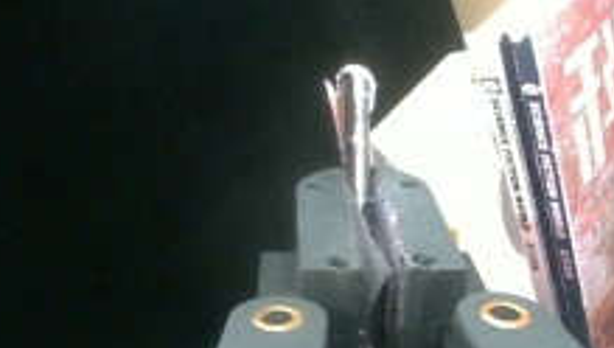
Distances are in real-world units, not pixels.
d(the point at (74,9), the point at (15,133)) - 0.254 metres
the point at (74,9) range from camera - 1.131 metres
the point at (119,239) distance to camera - 1.209 metres
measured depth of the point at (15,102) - 1.075 metres
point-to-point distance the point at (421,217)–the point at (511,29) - 0.082 metres
